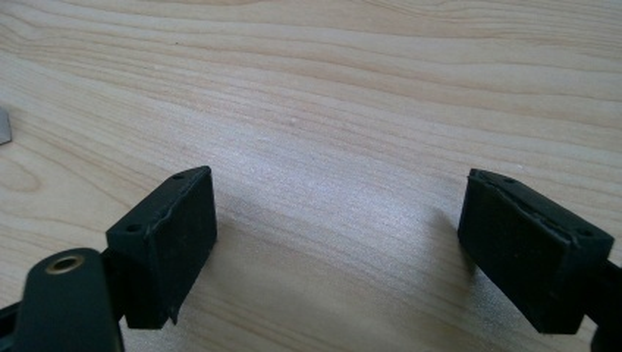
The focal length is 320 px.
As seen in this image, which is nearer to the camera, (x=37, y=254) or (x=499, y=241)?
(x=499, y=241)

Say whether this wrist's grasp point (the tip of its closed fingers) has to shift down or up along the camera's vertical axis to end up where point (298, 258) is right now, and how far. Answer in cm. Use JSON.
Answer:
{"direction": "down", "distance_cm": 1.7}

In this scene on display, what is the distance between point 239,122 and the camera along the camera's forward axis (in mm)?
122

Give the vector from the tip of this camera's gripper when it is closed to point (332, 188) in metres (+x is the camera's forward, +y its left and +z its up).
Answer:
(-0.003, 0.001, 0.004)

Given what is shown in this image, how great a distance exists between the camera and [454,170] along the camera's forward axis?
112 millimetres

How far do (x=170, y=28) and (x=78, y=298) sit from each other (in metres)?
0.133

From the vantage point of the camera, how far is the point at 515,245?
2.74 inches

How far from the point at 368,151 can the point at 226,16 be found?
0.316 ft

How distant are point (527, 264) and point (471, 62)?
0.100m

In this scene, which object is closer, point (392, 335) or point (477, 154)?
point (392, 335)

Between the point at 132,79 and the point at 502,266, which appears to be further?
the point at 132,79

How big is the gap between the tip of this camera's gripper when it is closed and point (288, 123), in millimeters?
34

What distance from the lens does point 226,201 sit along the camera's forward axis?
10.7 cm

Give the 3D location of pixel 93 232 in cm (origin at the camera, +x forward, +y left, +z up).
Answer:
(10.2, 7.0, -1.8)

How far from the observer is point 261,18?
149mm

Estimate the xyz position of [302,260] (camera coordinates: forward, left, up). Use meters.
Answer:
(0.098, 0.002, -0.026)

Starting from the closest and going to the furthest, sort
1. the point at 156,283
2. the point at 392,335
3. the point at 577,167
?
the point at 156,283 → the point at 392,335 → the point at 577,167

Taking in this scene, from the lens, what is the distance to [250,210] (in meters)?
0.105

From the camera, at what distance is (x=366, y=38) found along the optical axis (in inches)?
5.62

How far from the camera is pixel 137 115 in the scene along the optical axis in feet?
0.406

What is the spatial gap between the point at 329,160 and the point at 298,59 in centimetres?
5.2

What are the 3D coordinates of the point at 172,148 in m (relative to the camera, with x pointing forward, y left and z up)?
(0.117, 0.050, 0.010)

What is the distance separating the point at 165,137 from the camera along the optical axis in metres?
0.119

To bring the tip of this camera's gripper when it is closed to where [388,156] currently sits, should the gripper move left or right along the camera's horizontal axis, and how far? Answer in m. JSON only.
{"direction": "right", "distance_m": 0.019}

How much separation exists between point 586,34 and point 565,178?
0.082 m

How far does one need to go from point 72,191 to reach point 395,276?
0.111 m

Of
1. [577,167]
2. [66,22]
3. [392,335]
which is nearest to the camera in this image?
[392,335]
